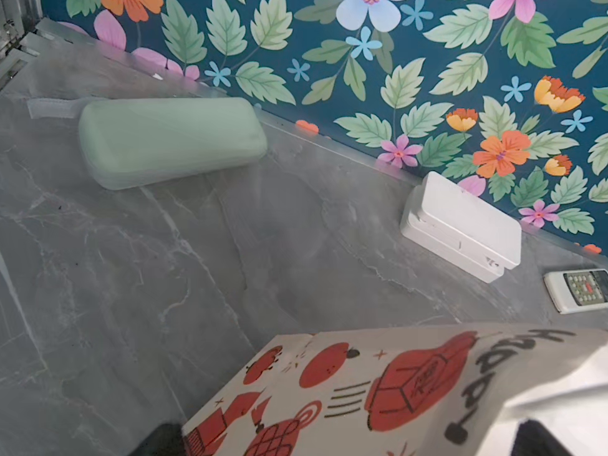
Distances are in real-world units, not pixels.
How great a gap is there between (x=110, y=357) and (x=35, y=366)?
47 millimetres

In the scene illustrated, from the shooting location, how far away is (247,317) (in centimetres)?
39.9

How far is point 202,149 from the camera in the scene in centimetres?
42.8

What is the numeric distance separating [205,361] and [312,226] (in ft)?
0.564

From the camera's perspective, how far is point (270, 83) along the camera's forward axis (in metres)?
0.524

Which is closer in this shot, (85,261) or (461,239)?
(85,261)

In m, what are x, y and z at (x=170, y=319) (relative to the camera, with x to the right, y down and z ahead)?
(-0.111, 0.072, 0.379)

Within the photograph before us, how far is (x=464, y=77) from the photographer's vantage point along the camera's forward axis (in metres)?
0.467

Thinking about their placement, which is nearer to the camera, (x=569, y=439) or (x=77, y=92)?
(x=569, y=439)

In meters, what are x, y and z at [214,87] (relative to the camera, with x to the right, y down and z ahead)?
(-0.111, -0.167, 0.543)

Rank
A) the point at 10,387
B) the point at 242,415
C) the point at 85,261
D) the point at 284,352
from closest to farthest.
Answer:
1. the point at 242,415
2. the point at 284,352
3. the point at 10,387
4. the point at 85,261

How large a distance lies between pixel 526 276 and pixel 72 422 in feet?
1.706

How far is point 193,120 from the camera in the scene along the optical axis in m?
0.434

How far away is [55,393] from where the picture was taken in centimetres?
33.1

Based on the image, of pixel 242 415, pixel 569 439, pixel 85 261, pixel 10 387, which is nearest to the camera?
pixel 569 439

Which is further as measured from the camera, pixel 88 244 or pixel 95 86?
pixel 95 86

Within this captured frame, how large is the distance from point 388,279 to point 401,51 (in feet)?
0.800

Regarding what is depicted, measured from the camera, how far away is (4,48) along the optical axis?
1.580ft

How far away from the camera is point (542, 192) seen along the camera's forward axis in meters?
0.576

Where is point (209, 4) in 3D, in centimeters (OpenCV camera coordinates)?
(-10.0, -22.9, 46.3)

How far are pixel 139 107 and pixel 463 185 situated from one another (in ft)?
1.411

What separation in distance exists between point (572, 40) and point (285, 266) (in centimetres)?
38.1

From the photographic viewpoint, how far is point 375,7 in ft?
1.404
